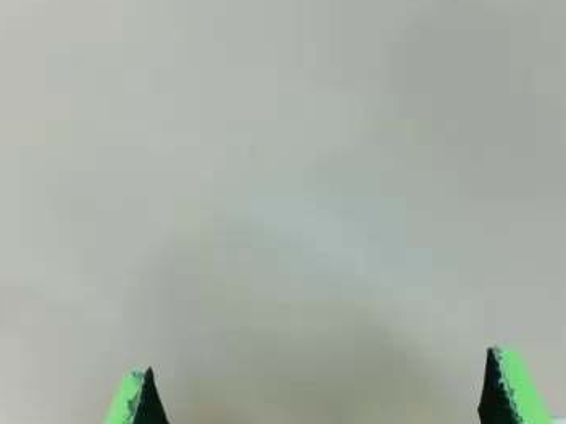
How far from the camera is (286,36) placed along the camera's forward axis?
0.849 ft

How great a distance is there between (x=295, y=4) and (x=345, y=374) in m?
0.168

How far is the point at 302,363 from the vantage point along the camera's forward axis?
239 millimetres

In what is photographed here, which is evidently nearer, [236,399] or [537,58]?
[236,399]

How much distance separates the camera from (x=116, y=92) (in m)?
0.248

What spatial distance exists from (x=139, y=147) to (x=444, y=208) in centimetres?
13.6

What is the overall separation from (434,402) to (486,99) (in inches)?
5.61

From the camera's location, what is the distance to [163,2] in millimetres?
256

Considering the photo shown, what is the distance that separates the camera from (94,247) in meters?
0.238

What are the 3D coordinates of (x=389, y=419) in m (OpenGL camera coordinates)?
(0.046, -0.090, -0.239)

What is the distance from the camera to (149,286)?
238 millimetres

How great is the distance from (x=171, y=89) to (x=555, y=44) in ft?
0.633

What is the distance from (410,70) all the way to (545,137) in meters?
0.075

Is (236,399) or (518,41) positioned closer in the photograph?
(236,399)

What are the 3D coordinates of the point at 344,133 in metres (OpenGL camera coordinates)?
(0.027, 0.035, -0.255)

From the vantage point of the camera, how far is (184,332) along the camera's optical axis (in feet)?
0.776

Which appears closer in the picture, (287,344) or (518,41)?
(287,344)

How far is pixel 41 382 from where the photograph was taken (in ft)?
0.747

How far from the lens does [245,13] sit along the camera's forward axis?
259mm

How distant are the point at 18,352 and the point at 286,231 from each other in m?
0.127

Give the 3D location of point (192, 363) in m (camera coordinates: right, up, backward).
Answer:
(-0.038, -0.062, -0.235)
